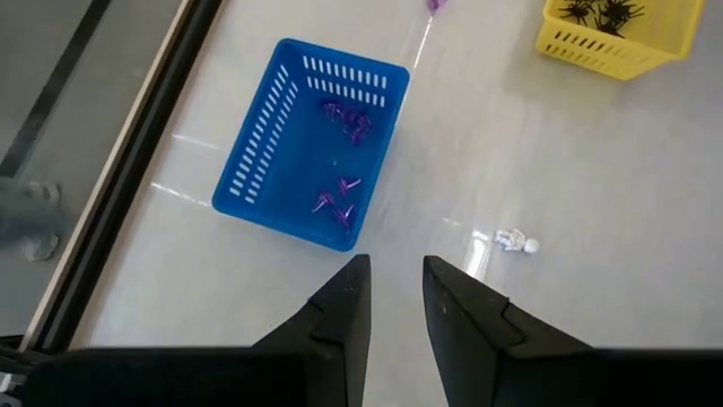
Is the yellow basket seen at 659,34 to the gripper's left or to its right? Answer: Confirmed: right.
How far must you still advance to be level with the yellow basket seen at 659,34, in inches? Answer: Approx. 10.2 inches.
